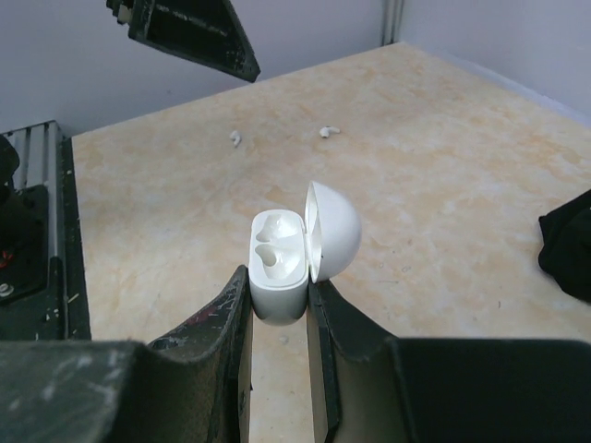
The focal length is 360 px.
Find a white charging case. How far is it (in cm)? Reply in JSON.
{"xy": [292, 248], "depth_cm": 13.0}
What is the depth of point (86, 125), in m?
0.682
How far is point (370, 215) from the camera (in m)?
0.433
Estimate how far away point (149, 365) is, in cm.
4.1
